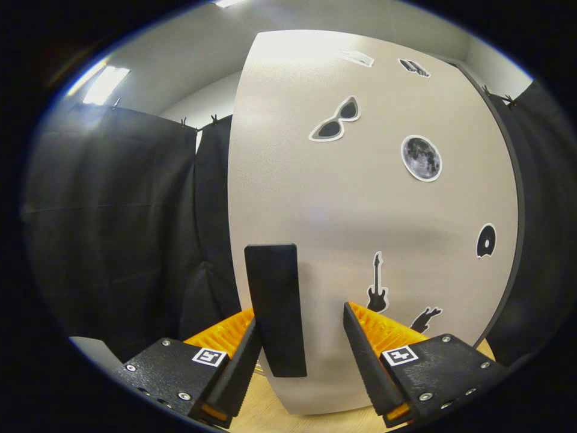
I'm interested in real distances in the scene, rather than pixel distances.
the point at (213, 227) distance from the point at (332, 208) ... 0.888 m.
3D distance between the point at (155, 257) and the point at (189, 313) ... 0.375 m.
the point at (172, 268) observed depth ... 0.814 m.
front-most of the point at (348, 210), the point at (213, 227) ... The point at (348, 210).
